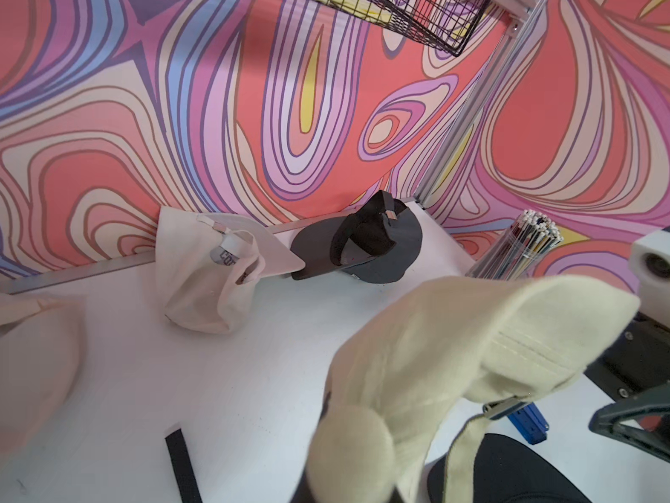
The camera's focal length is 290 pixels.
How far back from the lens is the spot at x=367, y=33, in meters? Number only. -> 0.449
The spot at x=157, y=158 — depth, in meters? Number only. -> 0.393
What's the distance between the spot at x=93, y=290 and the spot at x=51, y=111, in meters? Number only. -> 0.206
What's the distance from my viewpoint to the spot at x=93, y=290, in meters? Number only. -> 0.390
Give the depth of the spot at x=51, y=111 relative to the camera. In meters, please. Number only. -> 0.305
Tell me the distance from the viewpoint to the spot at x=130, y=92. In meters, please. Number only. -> 0.332
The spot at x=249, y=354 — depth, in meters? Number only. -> 0.397
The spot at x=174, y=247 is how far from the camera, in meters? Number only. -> 0.426
